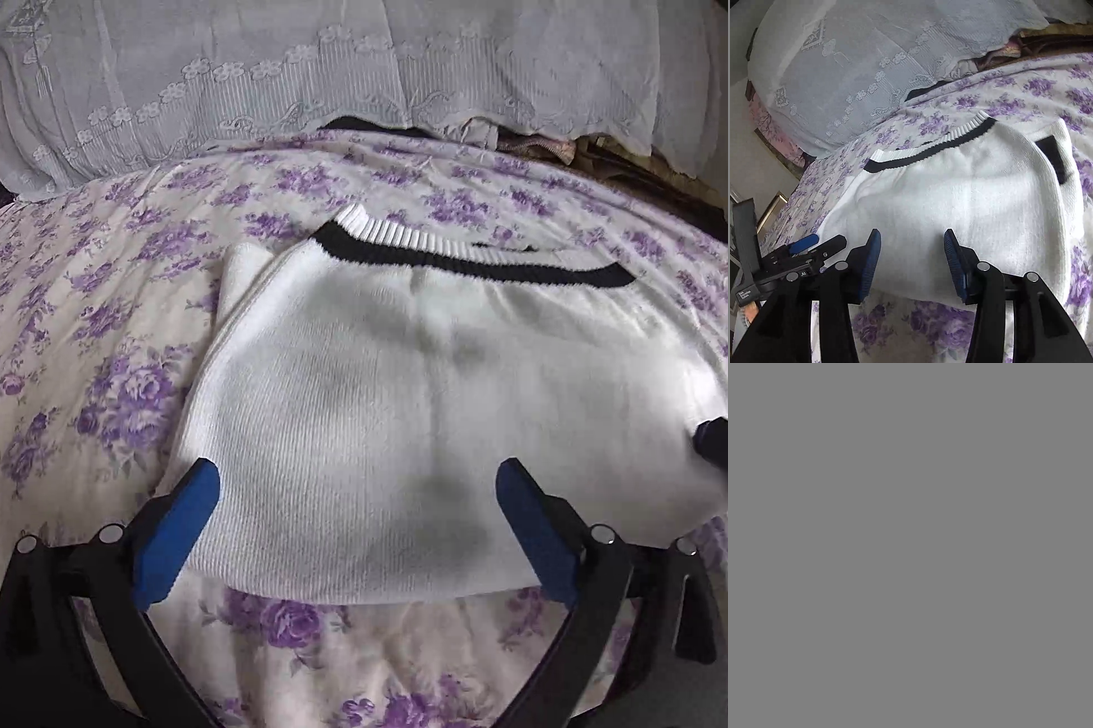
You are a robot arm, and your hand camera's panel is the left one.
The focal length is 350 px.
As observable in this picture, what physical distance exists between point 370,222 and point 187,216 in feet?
0.597

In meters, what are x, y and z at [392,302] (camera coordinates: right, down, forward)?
(0.016, -0.035, 0.195)

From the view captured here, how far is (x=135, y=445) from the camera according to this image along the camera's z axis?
125 mm

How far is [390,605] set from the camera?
97 mm

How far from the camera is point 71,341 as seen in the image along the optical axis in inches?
6.63

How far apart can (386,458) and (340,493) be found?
2.4 cm

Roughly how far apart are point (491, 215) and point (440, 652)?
0.355 meters

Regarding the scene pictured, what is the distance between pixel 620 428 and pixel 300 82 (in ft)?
1.992

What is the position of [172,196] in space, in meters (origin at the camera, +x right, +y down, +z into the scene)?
(-0.220, -0.195, 0.320)

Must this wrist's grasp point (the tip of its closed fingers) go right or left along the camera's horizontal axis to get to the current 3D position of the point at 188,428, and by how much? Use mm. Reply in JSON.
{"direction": "left", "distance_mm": 71}

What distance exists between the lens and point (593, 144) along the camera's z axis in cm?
42.6

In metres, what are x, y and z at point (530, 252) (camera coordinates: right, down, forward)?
(0.140, -0.094, 0.256)

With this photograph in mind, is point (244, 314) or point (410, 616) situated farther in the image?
point (244, 314)

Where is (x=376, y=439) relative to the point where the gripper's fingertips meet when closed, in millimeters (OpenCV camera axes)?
(8, -5, 12)

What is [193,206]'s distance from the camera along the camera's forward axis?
0.971ft

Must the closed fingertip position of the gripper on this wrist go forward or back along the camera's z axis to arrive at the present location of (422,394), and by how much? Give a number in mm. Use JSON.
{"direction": "forward", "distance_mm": 22}

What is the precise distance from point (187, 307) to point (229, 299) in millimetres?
30

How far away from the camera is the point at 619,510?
11.4 cm

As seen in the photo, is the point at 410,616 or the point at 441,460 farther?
the point at 441,460

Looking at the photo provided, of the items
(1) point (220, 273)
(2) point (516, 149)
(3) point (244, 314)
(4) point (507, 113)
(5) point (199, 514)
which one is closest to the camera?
(5) point (199, 514)

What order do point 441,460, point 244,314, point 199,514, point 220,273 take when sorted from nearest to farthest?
point 199,514
point 441,460
point 244,314
point 220,273

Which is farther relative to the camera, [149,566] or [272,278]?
[272,278]

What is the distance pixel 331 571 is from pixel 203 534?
0.158ft

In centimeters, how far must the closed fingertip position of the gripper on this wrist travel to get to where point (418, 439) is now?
2.9

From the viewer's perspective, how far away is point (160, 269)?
22.1 centimetres

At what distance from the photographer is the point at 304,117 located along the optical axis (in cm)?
46.1

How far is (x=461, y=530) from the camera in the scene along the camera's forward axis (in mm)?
117
